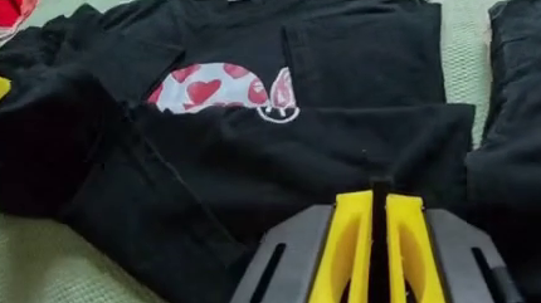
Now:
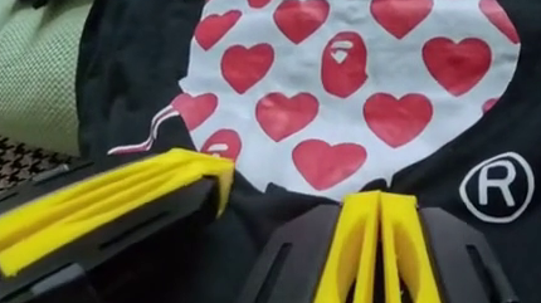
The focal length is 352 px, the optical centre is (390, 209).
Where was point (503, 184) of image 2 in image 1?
out of view
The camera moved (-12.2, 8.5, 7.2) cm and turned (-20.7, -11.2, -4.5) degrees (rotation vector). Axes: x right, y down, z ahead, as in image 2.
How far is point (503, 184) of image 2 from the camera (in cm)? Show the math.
Match in image 1: out of view, so can't triangulate
Depth by eye ≈ 18.5 cm
